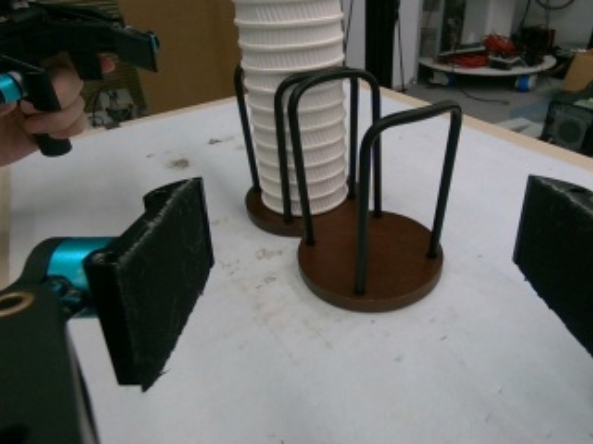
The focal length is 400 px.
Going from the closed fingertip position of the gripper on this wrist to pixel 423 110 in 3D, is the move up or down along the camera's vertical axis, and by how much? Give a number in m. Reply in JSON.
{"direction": "up", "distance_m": 0.063}

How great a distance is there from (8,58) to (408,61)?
237.4cm

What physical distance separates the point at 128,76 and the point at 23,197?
2.05 metres

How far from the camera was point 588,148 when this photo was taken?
1379 millimetres

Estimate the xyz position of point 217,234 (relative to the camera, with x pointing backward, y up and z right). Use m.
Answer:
(-0.350, -0.010, -0.066)

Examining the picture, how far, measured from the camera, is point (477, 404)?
0.661 ft

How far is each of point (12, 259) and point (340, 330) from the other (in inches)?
10.96

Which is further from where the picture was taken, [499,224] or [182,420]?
[499,224]

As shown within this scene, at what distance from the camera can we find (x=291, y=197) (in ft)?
1.08

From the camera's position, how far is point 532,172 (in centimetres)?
39.2

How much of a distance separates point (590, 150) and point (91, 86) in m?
2.39

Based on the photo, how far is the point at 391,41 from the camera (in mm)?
1411

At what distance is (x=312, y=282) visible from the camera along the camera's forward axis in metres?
0.28

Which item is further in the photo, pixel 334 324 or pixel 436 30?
pixel 436 30

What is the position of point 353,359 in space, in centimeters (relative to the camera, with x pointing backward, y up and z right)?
(-23.3, -8.0, 3.3)

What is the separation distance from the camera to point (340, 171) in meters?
0.33

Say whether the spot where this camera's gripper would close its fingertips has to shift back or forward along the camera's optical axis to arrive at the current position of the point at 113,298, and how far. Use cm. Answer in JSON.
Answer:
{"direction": "back", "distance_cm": 4.4}

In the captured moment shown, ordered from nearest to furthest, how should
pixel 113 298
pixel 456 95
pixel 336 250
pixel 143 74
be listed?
pixel 113 298, pixel 336 250, pixel 143 74, pixel 456 95

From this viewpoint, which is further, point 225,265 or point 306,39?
point 225,265

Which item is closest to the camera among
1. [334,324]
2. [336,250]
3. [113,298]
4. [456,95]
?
[113,298]

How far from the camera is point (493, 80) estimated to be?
2.83 meters

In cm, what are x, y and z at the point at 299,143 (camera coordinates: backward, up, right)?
(-26.2, 5.1, 0.2)

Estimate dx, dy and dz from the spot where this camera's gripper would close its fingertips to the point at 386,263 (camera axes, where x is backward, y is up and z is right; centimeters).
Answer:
(-17.1, -2.3, 4.5)

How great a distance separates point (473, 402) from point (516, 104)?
2.66m

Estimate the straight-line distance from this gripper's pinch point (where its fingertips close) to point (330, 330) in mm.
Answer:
154

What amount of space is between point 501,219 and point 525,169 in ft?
0.35

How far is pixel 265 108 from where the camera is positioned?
29.9 centimetres
